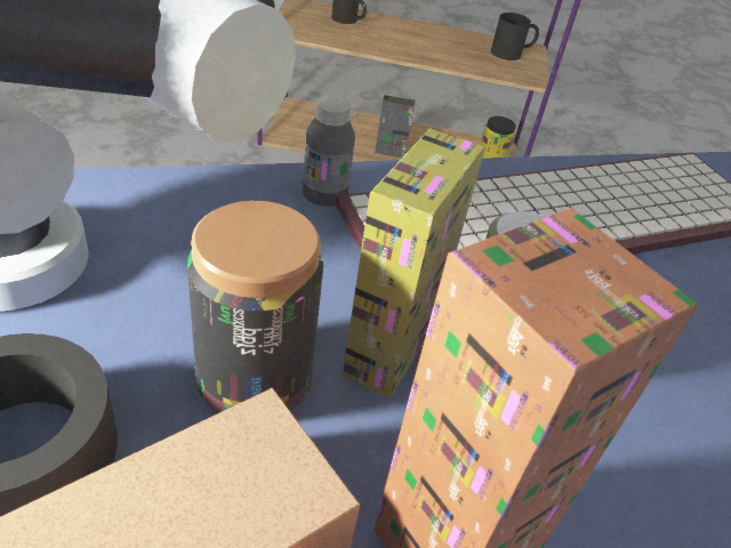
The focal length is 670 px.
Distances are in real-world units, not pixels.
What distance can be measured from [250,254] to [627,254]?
200mm

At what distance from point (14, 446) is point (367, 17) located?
1642mm

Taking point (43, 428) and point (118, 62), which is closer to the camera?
point (118, 62)

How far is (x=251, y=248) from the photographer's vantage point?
0.380 m

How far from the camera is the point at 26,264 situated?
0.482 meters

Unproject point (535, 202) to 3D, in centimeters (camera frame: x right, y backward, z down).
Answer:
(16.4, -65.1, -6.9)

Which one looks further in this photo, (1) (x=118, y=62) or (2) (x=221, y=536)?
(1) (x=118, y=62)

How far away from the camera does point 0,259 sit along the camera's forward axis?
19.00 inches

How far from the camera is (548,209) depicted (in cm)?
64.5

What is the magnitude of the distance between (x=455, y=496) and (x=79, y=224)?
1.208 feet

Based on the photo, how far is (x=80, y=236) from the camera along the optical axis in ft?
1.692

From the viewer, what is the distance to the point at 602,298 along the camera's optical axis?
246 mm

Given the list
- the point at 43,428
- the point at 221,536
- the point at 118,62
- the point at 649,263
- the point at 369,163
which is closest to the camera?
the point at 221,536

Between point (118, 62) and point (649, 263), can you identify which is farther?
point (649, 263)

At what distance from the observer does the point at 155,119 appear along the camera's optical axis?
1.915 metres

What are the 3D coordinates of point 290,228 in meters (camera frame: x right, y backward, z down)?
(-0.044, -0.397, -0.027)

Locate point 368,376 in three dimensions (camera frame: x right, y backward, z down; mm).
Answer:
(2, -473, 72)

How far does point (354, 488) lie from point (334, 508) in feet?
0.246

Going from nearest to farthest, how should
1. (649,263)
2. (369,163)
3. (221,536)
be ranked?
(221,536) → (649,263) → (369,163)

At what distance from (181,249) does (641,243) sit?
418mm

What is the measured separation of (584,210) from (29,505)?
1.722ft

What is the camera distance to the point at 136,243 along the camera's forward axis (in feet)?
1.851

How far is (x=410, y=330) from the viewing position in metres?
0.445
